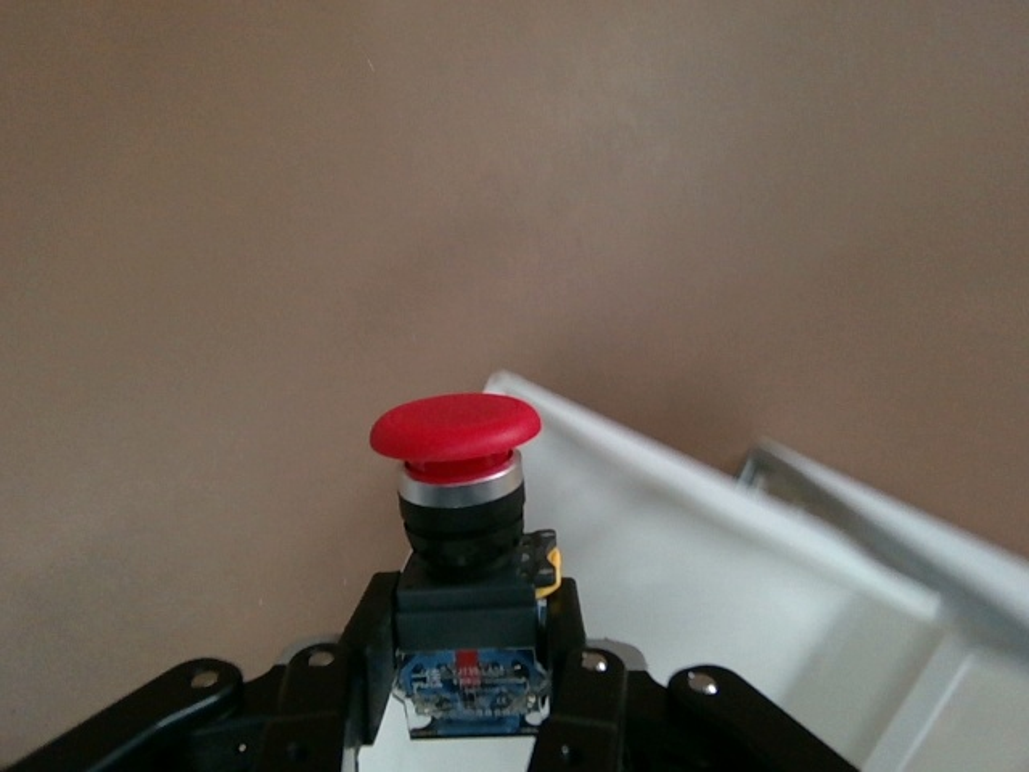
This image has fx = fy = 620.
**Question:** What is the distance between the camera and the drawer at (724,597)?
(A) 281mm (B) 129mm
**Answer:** A

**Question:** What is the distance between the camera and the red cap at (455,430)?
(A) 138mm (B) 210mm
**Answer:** A

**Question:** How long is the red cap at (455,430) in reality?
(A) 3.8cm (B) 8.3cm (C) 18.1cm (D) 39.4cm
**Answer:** A

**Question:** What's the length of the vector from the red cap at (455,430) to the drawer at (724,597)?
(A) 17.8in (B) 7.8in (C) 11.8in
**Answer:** B

